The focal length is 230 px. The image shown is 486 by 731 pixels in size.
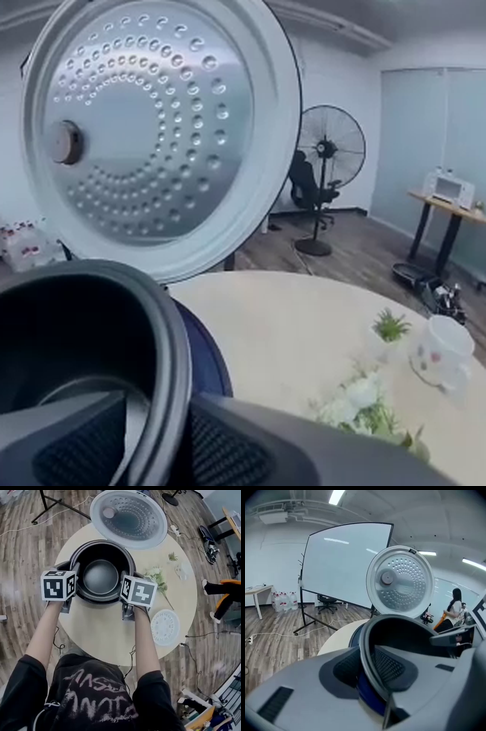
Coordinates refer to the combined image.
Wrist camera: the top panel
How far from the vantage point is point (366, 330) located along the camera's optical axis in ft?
1.546

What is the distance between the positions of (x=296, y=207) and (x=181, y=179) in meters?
3.594

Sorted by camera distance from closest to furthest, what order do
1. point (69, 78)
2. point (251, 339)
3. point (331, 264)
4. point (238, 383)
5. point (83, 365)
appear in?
point (83, 365) → point (69, 78) → point (238, 383) → point (251, 339) → point (331, 264)

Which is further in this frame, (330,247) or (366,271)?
(330,247)

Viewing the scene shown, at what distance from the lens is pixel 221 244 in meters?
0.160

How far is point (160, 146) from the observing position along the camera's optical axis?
16.0cm

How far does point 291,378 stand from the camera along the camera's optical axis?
13.51 inches

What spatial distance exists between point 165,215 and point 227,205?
2.05 inches

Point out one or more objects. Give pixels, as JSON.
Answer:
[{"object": "rice cooker", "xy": [209, 341]}]

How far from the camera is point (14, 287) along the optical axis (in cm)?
11.4

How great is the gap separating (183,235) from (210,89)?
10.5 cm

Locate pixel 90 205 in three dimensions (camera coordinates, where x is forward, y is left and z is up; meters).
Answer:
(0.187, 0.140, 0.042)

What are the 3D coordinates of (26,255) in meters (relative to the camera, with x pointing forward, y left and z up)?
(1.872, 2.445, -0.047)

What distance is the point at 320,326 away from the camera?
0.468m

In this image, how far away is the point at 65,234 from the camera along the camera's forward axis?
19.4 cm

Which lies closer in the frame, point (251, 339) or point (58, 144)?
point (58, 144)

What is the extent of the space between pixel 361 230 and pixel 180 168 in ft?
11.969

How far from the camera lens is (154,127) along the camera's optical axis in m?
0.155
